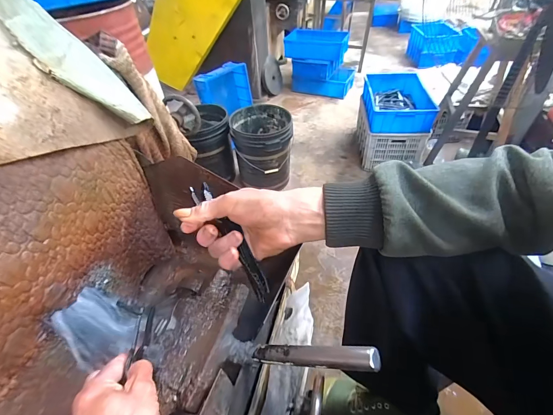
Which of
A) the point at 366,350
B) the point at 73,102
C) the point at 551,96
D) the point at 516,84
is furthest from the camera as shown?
the point at 551,96

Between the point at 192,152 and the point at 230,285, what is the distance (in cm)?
42.1

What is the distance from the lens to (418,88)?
6.640 feet

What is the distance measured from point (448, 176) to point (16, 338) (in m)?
0.497

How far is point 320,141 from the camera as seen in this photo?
2.329 meters

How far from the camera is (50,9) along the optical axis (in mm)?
1546

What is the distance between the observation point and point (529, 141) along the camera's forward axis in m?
1.583

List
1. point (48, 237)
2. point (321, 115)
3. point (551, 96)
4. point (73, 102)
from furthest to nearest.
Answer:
point (321, 115), point (551, 96), point (73, 102), point (48, 237)

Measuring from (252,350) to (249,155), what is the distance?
1400mm

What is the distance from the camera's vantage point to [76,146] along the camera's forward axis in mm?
389

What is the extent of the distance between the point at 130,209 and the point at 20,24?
28.3cm

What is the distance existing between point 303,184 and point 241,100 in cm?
89.1

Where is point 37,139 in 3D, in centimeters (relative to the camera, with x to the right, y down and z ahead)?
(-28.9, -8.2, 35.7)

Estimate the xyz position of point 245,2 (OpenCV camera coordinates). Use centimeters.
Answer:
(-23.2, -155.3, 223.7)

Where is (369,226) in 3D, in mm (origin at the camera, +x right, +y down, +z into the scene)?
(96, 19, 305)

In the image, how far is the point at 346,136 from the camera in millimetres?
2360

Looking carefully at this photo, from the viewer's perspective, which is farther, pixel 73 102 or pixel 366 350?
pixel 73 102

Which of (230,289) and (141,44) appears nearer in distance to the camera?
(230,289)

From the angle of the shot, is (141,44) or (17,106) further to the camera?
(141,44)

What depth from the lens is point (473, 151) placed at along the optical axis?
5.325 feet

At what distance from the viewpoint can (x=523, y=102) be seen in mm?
1518

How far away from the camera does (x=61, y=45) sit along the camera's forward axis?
415 millimetres

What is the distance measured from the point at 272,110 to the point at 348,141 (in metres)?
0.749
